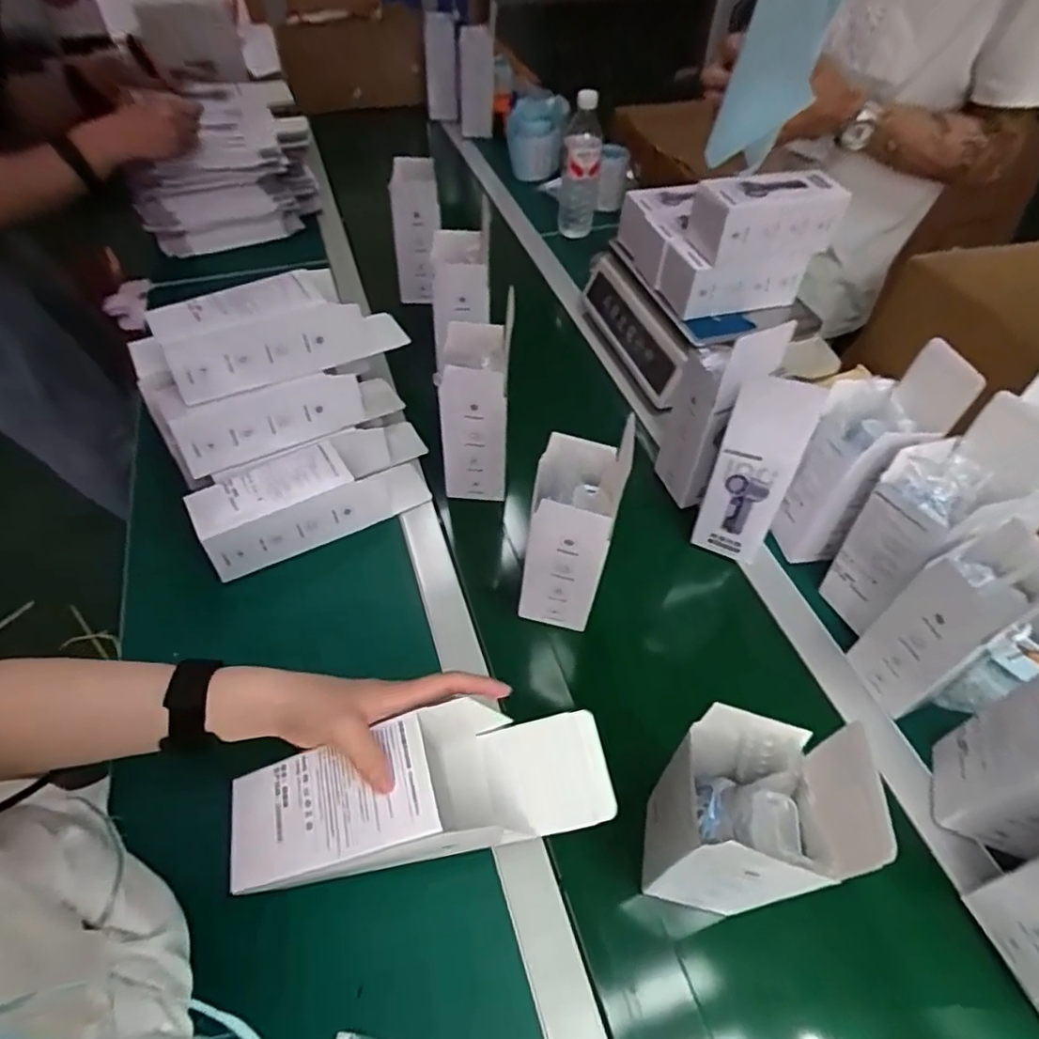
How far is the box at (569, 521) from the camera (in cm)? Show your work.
Opposite edges: (631, 413), (572, 631)
Actual span ≈ 21.2 cm
Span in pixels = √((631 - 572)² + (631 - 413)²) = 226 px
Focal length ≈ 600 px
Distance from the camera = focal length · actual span / span in pixels = 600 · 21.2 / 226 = 56.3 cm
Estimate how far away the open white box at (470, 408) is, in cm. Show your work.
Opposite edges: (511, 288), (500, 502)
Actual span ≈ 24.4 cm
Span in pixels = √((511 - 500)² + (502 - 288)²) = 214 px
Distance from the camera = focal length · actual span / span in pixels = 600 · 24.4 / 214 = 68.4 cm
